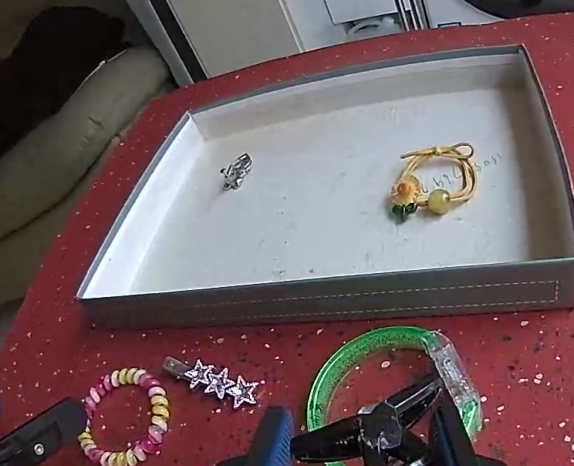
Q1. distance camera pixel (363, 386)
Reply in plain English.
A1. It's 8.0 inches away.

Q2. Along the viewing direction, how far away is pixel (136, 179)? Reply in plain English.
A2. 17.8 inches from the camera.

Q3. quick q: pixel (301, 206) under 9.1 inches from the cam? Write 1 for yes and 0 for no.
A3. 0

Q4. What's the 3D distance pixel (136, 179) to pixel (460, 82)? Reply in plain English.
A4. Looks like 12.1 inches.

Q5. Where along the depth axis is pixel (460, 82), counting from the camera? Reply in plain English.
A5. It's 12.9 inches away.

